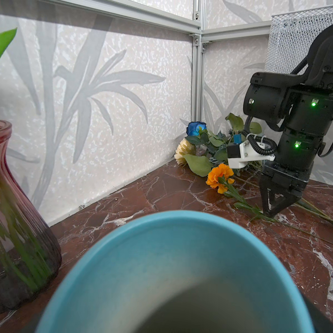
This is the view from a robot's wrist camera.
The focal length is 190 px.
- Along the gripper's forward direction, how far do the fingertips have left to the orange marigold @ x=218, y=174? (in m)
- Estimated 0.349 metres.
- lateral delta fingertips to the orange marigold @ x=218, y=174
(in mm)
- Close to 99 millimetres right.
